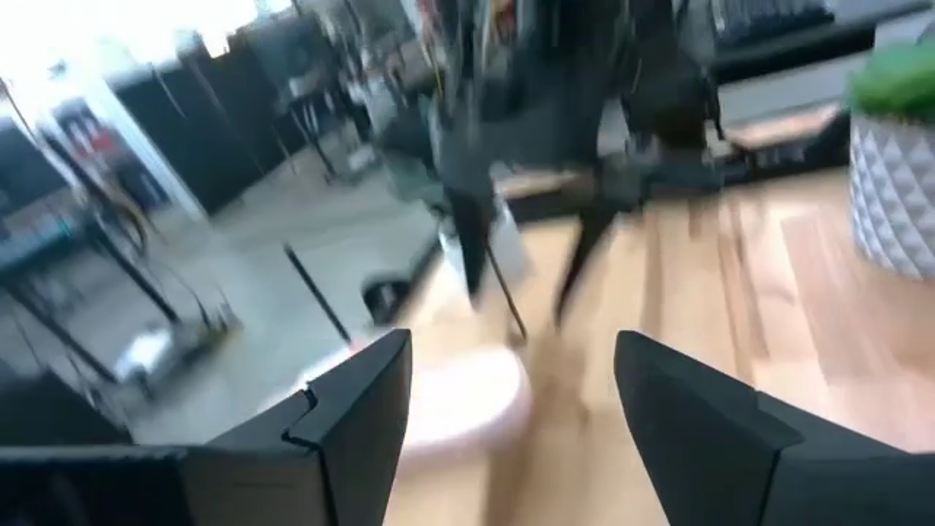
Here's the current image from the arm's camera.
How far apart are the jaw tips and the patterned pot near (x=891, y=145)? Round it. -> 16 in
